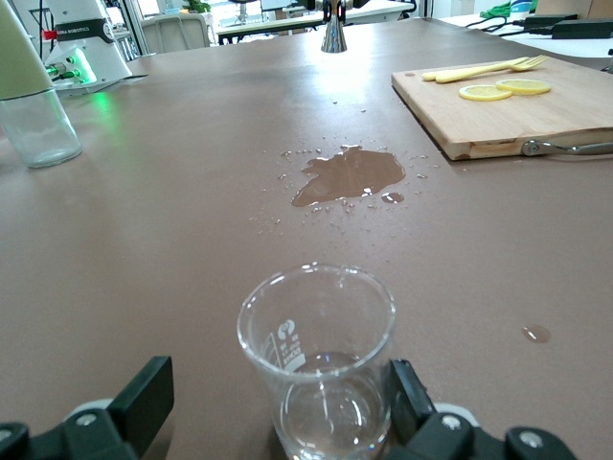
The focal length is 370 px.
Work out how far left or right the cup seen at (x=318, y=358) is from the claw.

Right 1.5 cm.

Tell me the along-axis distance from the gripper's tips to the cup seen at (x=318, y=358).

1.3 cm.

